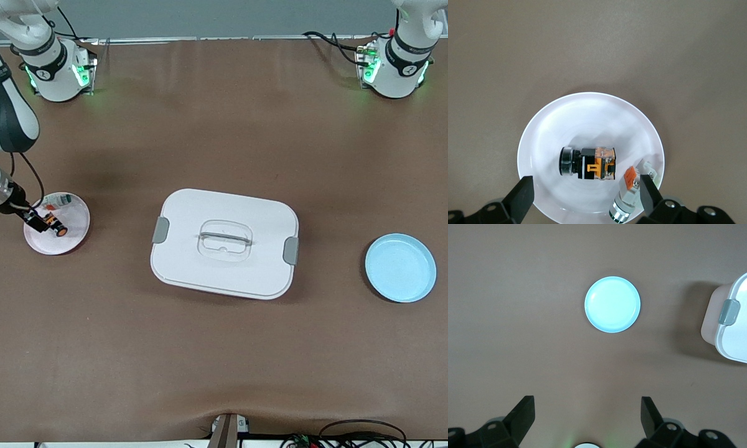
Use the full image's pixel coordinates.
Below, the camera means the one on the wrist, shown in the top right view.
<question>how long the orange switch located at (589, 163) in real life
Use a full sentence.</question>
<answer>Measured end to end, the orange switch located at (589, 163) is approximately 0.066m.</answer>
<question>What distance is the small pale plate located at (589, 119) from the camera at? Use a full sentence.</question>
<answer>In camera coordinates, the small pale plate located at (589, 119) has a depth of 0.234m.</answer>
<question>What's the minimum gripper opening that fits around the orange switch located at (589, 163)? Use a full sentence.</question>
<answer>The orange switch located at (589, 163) is approximately 0.036m in width.</answer>
<question>Can you tell how far the orange switch located at (589, 163) is from the camera? Use a full sentence.</question>
<answer>The orange switch located at (589, 163) has a depth from the camera of 0.209m.</answer>
